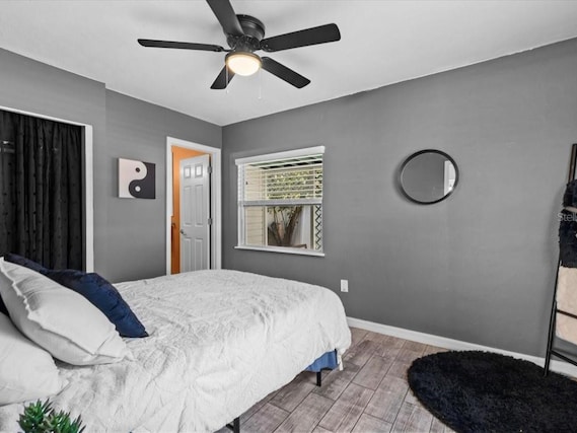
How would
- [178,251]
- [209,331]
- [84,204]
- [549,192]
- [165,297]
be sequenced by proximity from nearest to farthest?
[209,331]
[165,297]
[549,192]
[84,204]
[178,251]

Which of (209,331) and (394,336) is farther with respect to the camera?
(394,336)

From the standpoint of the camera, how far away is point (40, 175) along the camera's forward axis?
8.42ft

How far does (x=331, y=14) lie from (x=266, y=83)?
3.64ft

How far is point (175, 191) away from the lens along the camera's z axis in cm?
524

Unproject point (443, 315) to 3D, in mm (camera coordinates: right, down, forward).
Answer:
(1403, 900, 2762)

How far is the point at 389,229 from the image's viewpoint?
3.05 metres

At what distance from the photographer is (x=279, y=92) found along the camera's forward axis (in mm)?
3181

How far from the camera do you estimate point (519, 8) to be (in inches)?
75.9

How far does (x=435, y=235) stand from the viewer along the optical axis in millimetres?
2806

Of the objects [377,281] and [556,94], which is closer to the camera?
[556,94]

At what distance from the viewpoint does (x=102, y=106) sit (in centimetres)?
293

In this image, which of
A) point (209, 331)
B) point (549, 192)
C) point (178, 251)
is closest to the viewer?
point (209, 331)

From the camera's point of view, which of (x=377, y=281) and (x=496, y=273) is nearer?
(x=496, y=273)

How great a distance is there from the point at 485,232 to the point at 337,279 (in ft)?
4.87

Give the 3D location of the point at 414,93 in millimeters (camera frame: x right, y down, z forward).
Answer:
(1192, -1164, 2890)

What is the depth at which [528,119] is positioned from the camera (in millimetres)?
2408

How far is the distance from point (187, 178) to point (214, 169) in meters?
0.62

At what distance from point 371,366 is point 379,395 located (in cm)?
39

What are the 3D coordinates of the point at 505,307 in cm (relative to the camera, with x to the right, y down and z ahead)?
(177, 75, 250)

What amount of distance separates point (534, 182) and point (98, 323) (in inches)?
118

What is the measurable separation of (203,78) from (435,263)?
2.76 m

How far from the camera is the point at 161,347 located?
1279 mm
